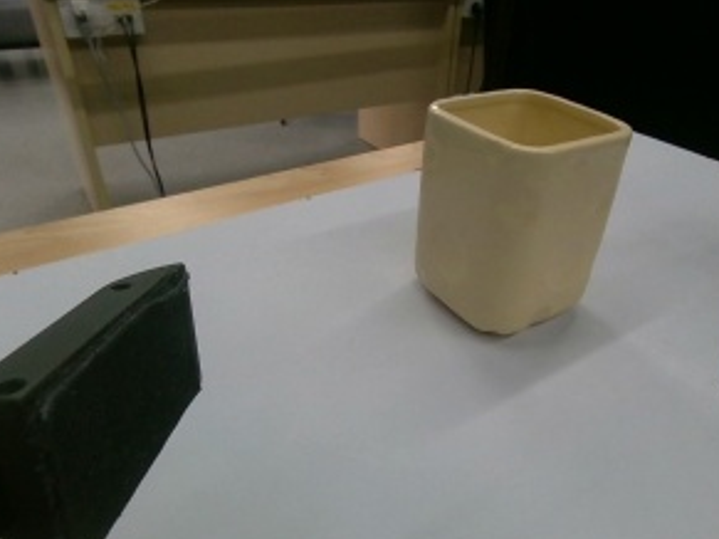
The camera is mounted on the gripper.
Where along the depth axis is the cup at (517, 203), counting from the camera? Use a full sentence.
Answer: The camera's distance to the cup at (517, 203) comes out to 24.1 cm.
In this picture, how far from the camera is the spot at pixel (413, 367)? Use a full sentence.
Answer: The spot at pixel (413, 367) is at a depth of 27.4 cm.
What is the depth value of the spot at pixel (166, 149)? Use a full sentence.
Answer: The distance between the lens and the spot at pixel (166, 149) is 239.9 cm.
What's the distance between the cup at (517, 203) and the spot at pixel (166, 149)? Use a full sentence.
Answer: The straight-line distance between the cup at (517, 203) and the spot at pixel (166, 149) is 238.8 cm.
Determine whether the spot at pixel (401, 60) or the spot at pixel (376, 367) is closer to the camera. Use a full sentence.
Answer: Out of the spot at pixel (401, 60) and the spot at pixel (376, 367), closest to the camera is the spot at pixel (376, 367).
